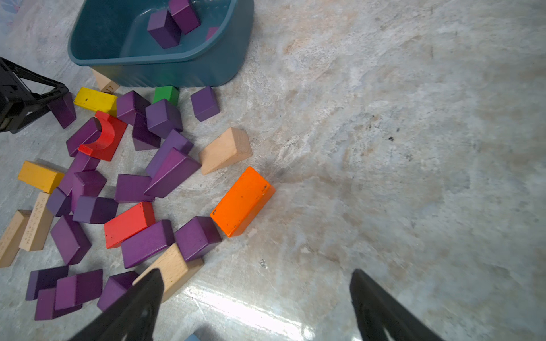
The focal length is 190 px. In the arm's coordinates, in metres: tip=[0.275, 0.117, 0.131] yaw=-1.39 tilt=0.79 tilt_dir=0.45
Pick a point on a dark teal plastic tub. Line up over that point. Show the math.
Dark teal plastic tub: at (183, 70)
Going straight down, the gripper lands at: (291, 254)
Error right in the picture ~ -0.114 m
Error up in the picture ~ 0.195 m
Picture right, in the arm's axes = (cos(yaw), sin(yaw)) = (cos(-1.39), sin(-1.39)) = (0.180, -0.984)
Picture up, in the arm's axes = (-sin(yaw), cos(yaw)) = (0.984, 0.180)
Move = error right * picture right + error up * picture up = -0.114 * (0.180, -0.984) + 0.195 * (0.984, 0.180) = (0.171, 0.147) m
Target = tip + move = (0.275, 0.117) + (0.171, 0.147) = (0.446, 0.264) m
Length of the move = sqrt(0.171**2 + 0.147**2) = 0.225 m
Lined up to begin with (within 0.02 m)? 0.225 >= 0.02, so no
